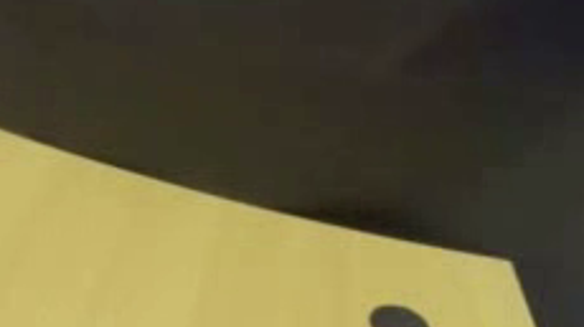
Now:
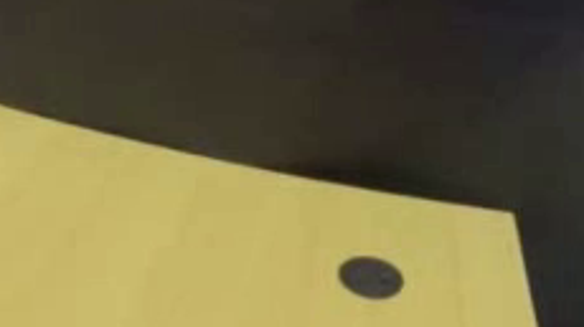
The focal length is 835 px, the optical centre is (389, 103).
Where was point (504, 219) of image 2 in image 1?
[505, 268]
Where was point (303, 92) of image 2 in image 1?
[324, 142]
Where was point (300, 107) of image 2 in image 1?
[318, 157]
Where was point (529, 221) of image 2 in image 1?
[528, 272]
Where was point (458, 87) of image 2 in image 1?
[474, 146]
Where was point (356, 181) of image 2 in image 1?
[373, 228]
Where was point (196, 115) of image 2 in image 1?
[211, 158]
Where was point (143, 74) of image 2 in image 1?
[161, 114]
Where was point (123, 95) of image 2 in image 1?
[136, 132]
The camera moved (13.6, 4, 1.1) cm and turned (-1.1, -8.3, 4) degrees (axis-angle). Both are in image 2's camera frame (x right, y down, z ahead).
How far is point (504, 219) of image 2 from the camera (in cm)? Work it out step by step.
Same point in image 1: (505, 268)
Lens distortion: too large to triangulate
Depth ≈ 82.1 cm
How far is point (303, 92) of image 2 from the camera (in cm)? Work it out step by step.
Same point in image 1: (324, 142)
Lens distortion: small
Corrected for the turn = (324, 142) rotated by (1.1, 8.3, -4) degrees = (447, 126)
Parallax in x = 447 − 303 = 144 px
Pixels from centre = 447 − 389 = 58 px
Depth = (focal length × move right − pixels from centre × move ahead) ÷ parallax = (835 × 13.6 − 58 × 1.1) ÷ 144 = (11356 − 63.8) ÷ 144 = 11292.2 ÷ 144 = 78.4 cm
